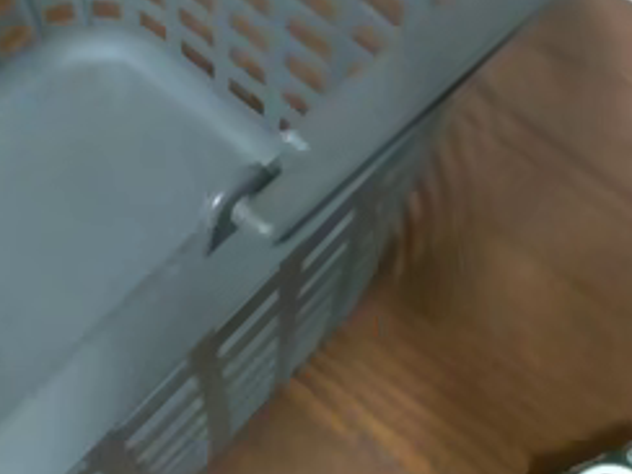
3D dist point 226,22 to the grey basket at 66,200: 125 mm
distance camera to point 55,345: 419 mm
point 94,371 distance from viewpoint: 151 mm
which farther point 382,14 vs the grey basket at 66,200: The grey basket at 66,200
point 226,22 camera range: 426 mm
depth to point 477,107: 516 mm
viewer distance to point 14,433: 146 mm
